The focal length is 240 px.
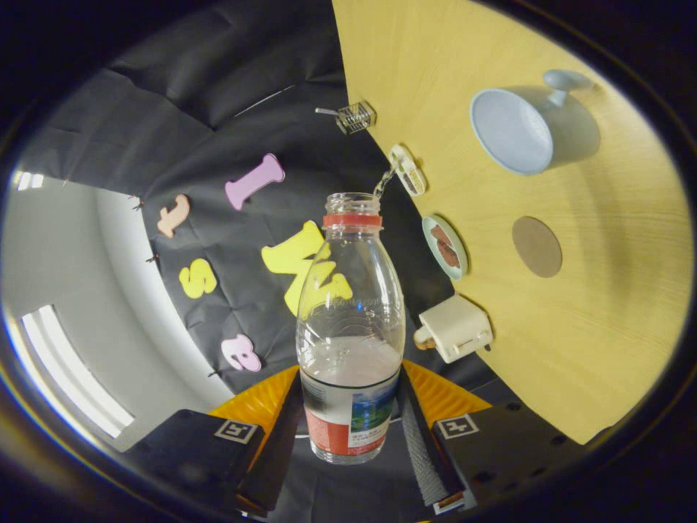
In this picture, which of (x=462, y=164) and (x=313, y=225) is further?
(x=313, y=225)

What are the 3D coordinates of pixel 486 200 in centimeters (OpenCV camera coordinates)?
(22.5, -11.7, 33.0)

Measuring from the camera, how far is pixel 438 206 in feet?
1.792

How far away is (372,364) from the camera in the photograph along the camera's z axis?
0.310 feet

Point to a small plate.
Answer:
(446,246)

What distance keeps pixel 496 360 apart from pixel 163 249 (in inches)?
69.18

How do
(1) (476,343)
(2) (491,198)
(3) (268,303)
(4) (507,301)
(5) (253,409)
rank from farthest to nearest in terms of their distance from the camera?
(3) (268,303), (1) (476,343), (4) (507,301), (2) (491,198), (5) (253,409)

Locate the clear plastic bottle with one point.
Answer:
(351, 327)

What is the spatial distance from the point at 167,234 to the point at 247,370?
1.040 meters

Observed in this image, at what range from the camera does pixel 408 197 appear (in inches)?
31.53

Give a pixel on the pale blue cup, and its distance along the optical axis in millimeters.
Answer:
(517,131), 98 millimeters

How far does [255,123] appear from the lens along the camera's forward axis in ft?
2.871

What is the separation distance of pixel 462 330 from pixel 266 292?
0.825 m

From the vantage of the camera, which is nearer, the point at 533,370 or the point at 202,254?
the point at 533,370

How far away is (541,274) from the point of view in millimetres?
261

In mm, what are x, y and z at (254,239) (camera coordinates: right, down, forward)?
(-411, -114, 985)

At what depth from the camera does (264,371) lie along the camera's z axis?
1.111m

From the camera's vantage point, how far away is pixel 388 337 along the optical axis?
0.100 meters

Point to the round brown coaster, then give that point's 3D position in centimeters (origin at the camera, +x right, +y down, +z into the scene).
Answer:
[536, 246], at (25.9, -2.7, 25.2)

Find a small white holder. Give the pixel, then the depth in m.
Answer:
[406,169], 0.545 m

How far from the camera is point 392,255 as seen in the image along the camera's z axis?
2.761 ft

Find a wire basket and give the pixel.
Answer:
(356, 117)

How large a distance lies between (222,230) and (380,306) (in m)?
1.123
